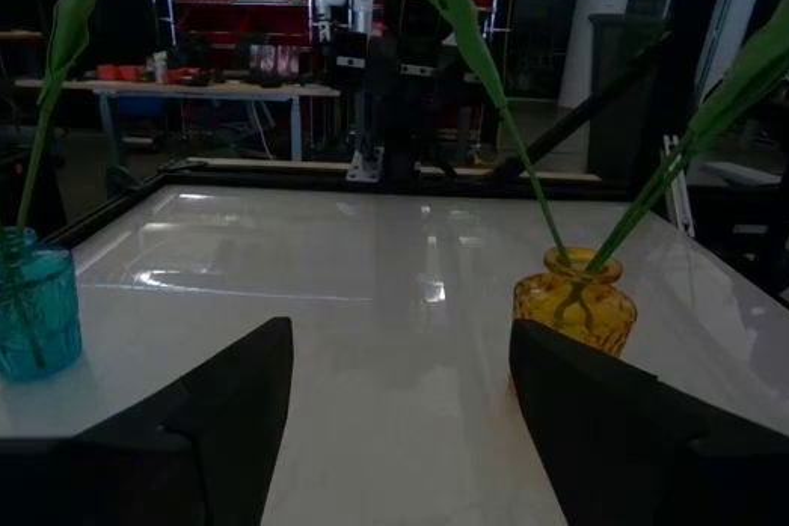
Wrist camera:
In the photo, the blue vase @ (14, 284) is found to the left of the gripper.
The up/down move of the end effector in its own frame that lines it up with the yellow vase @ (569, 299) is 6.4 centimeters down.
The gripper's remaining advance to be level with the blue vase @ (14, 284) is 18.8 centimeters.
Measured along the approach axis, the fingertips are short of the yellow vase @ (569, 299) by 16.6 centimeters.
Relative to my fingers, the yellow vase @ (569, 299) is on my right.
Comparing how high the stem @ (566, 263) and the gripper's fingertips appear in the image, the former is higher.
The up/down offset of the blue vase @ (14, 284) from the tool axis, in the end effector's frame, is 6.5 centimeters down.
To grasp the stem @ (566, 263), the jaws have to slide right.
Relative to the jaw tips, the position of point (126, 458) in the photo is lower.
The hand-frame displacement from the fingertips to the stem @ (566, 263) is 11.4 centimeters right, 4.9 centimeters down and 18.6 centimeters forward.
